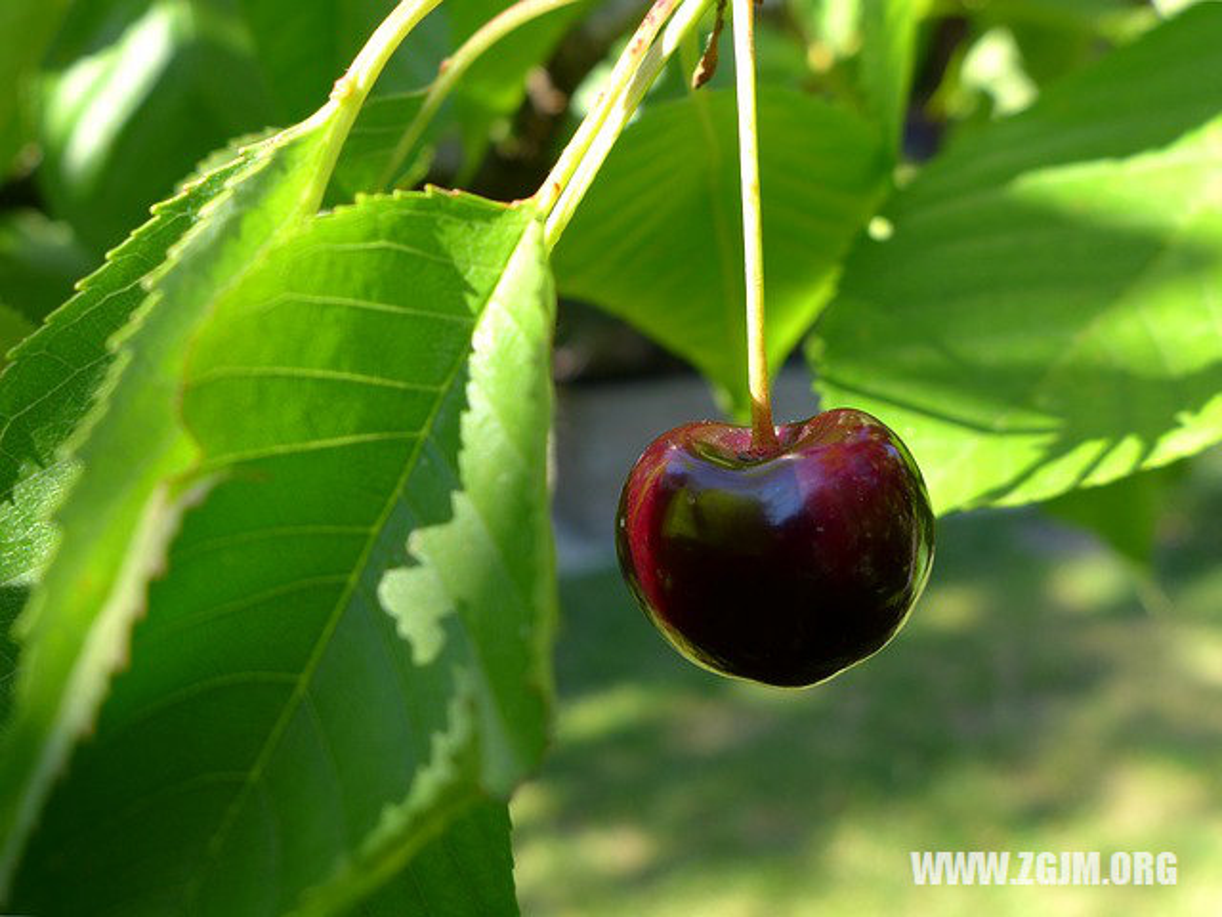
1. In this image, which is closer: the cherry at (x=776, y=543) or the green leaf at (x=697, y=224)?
The cherry.
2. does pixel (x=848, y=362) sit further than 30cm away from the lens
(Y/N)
N.
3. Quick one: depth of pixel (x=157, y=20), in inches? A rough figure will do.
13in.
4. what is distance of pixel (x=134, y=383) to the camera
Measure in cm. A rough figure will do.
15cm.
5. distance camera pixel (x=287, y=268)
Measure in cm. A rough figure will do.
16cm.
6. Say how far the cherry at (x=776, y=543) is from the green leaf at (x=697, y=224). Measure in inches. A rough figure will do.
3in.
